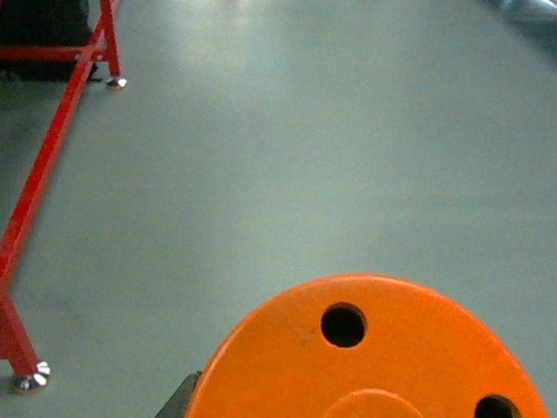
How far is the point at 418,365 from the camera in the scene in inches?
2.56

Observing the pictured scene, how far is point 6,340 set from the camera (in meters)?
1.052

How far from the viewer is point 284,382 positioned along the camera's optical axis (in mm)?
65

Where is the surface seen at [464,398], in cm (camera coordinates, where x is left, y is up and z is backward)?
(-2.2, -2.3, -6.4)

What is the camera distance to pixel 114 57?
2.184 metres

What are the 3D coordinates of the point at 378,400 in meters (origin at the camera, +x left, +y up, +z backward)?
(-0.012, -0.023, -0.063)

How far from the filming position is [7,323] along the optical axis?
102.0 cm

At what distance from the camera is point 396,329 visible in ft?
0.217

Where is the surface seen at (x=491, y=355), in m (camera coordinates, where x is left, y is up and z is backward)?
(-0.026, -0.018, -0.066)

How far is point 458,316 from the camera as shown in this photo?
2.65 inches

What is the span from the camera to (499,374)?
2.57 inches

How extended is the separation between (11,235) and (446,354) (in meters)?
1.427

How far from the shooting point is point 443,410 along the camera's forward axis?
0.063 meters
